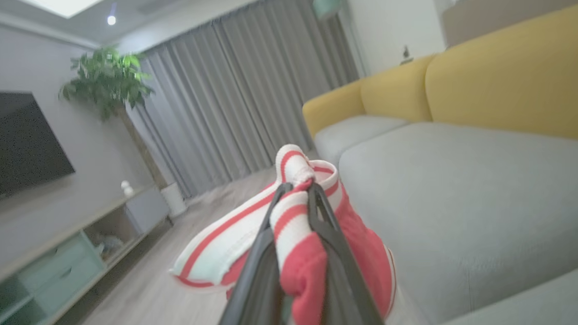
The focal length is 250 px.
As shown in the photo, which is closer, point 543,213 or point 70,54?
point 543,213

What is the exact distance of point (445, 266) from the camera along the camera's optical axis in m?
0.47

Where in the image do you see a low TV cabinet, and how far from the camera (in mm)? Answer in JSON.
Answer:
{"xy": [49, 264], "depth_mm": 1415}

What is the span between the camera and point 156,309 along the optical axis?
4.375ft

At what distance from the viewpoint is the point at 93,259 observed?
169.1 centimetres

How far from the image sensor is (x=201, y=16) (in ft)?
10.75

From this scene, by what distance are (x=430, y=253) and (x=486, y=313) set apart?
19.0cm

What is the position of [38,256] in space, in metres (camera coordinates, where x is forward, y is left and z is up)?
(1.372, 1.415, -0.531)

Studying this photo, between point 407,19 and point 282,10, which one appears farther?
point 282,10

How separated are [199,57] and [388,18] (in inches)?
95.70

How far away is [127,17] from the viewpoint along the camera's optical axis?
10.018 ft

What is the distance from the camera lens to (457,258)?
1.491ft

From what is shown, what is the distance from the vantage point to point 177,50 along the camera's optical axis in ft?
11.18

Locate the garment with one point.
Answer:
[366,254]

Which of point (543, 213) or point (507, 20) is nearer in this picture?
point (543, 213)

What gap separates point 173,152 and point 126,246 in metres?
1.83

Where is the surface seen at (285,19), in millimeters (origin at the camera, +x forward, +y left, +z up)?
(3338, 45, 1882)

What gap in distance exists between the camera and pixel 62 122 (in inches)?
91.02

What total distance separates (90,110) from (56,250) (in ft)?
5.86
